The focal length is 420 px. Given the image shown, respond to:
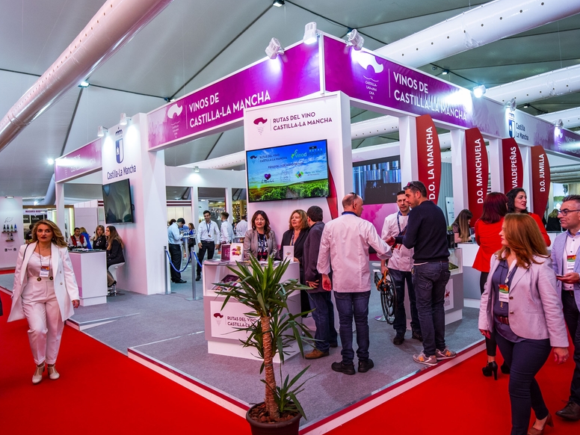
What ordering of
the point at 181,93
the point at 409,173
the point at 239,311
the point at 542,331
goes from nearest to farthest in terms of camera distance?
1. the point at 542,331
2. the point at 239,311
3. the point at 409,173
4. the point at 181,93

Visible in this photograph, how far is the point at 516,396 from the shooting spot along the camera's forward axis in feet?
6.26

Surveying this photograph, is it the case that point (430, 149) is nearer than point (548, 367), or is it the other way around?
point (548, 367)

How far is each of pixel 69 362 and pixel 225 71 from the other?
24.0 ft

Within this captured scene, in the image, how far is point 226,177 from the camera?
11.7 m

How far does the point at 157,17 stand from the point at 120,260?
427cm

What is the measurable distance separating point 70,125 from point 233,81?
8.75 metres

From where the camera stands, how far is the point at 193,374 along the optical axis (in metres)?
3.41

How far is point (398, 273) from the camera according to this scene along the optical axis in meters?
4.11

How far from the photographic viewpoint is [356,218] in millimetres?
3260

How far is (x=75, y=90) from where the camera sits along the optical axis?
1057 centimetres

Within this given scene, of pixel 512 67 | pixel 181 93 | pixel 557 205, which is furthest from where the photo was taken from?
pixel 557 205

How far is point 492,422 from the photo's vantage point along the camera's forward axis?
2383 millimetres

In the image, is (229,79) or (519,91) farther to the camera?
(519,91)

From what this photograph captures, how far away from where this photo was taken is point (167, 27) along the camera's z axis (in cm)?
780

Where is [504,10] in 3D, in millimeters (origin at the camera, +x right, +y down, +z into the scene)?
(2510, -2411, 4827)

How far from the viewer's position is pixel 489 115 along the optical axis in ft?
23.3

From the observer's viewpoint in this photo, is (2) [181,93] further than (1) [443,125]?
Yes

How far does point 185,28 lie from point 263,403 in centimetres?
730

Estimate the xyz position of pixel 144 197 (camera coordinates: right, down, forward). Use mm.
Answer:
(-2499, -339, 7501)

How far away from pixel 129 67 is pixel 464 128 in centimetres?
721

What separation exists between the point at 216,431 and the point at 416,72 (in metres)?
4.83

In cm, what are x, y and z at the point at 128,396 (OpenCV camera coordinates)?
(-118, 132, 318)
